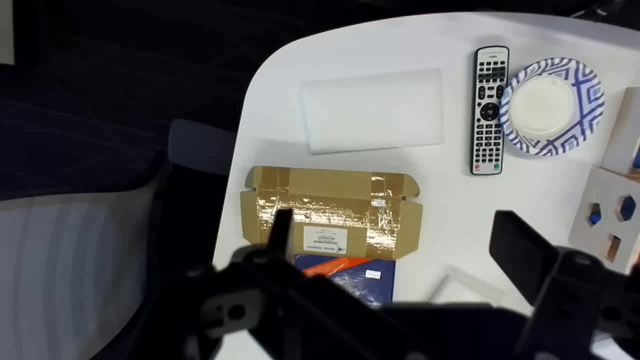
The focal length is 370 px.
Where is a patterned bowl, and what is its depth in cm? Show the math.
Position in the image: (552, 100)
Edge pixels: (537, 62), (566, 151)
Size in pixels = sqrt((566 - 537)**2 + (151 - 62)**2) = 94 px
Actual size ~ 14.8 cm
Distance = focal length * actual size / size in pixels = 370 * 14.8 / 94 = 58.3 cm
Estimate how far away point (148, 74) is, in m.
1.388
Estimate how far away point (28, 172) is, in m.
1.538
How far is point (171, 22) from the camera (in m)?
1.334
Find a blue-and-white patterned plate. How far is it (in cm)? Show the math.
Position in the image: (565, 68)
Edge pixels: (537, 62), (566, 151)
Size in pixels = sqrt((566 - 537)**2 + (151 - 62)**2) = 94 px
Actual size ~ 14.8 cm
Distance = focal length * actual size / size in pixels = 370 * 14.8 / 94 = 58.3 cm
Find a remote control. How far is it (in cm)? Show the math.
Position in the image: (492, 55)
Edge pixels: (485, 174), (492, 46)
Size in pixels = sqrt((492 - 485)**2 + (174 - 46)**2) = 128 px
Actual size ~ 20.3 cm
Distance = focal length * actual size / size in pixels = 370 * 20.3 / 128 = 58.7 cm
